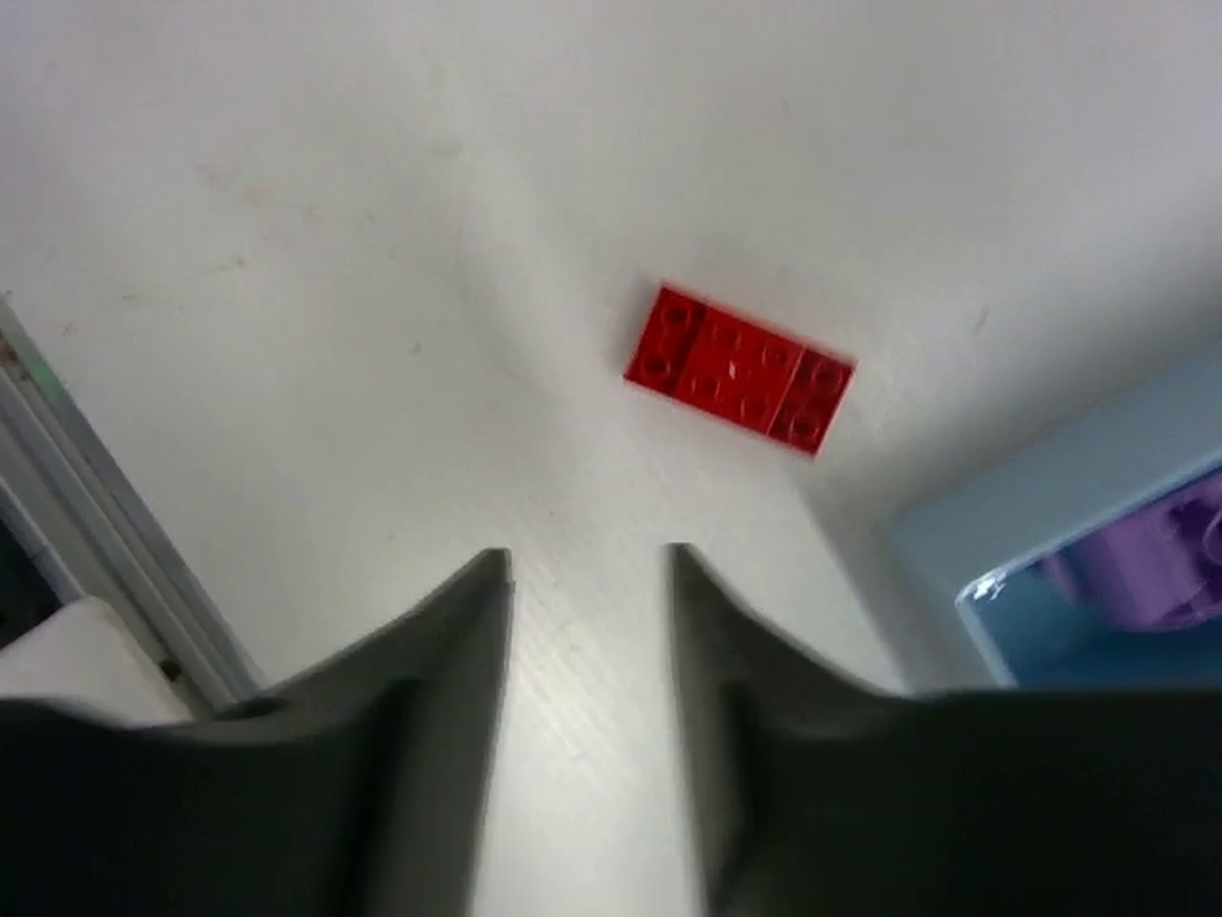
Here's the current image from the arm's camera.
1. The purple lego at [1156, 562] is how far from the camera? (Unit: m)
0.185 metres or so.
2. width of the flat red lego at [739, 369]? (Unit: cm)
I'd say 3.0 centimetres.
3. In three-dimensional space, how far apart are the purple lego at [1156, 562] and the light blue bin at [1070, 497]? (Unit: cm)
Roughly 2.7 centimetres in a straight line.
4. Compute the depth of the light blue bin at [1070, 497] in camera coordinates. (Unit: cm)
The camera is 18.6 centimetres from the light blue bin at [1070, 497].
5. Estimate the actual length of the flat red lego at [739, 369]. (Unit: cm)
I'd put the flat red lego at [739, 369] at 6.4 centimetres.
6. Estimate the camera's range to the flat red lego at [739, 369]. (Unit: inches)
Estimated at 9.0 inches.
